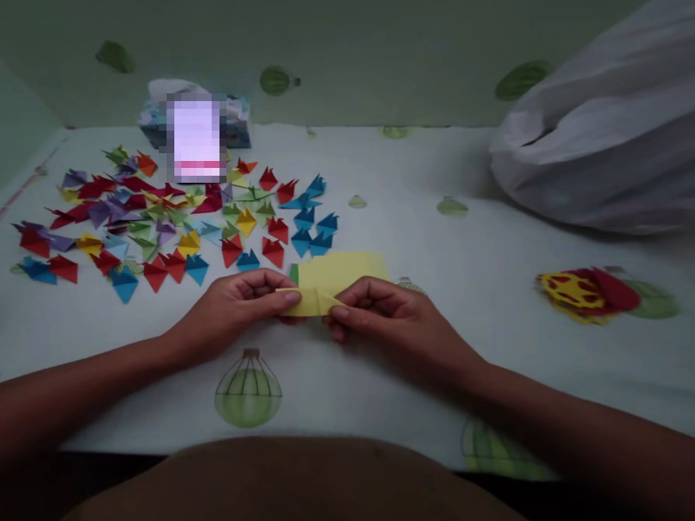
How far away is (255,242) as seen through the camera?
0.30m

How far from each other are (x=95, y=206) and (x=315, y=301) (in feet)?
1.13

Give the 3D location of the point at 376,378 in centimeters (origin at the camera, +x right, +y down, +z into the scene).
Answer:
(2.6, 15.5, 25.9)

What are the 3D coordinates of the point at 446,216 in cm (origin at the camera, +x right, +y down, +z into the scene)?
(13.1, -8.2, 39.7)

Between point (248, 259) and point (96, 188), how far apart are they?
293 millimetres

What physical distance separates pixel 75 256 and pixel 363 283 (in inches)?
14.01

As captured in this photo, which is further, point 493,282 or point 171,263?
point 493,282

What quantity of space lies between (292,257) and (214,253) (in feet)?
0.34

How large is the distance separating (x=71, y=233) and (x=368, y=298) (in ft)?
1.31

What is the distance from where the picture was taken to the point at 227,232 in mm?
289

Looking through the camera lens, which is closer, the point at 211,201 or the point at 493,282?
the point at 211,201

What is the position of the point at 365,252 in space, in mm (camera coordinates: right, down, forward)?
(20, -13, 328)

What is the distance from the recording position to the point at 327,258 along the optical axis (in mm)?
310

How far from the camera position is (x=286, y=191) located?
0.35 m

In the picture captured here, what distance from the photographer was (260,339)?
240mm

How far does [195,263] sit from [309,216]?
0.562 feet

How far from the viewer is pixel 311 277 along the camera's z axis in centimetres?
28.7

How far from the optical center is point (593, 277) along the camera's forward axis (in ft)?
1.24

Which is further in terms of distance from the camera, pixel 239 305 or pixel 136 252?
pixel 136 252

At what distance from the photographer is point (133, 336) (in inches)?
7.79

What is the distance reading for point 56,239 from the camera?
8.81 inches
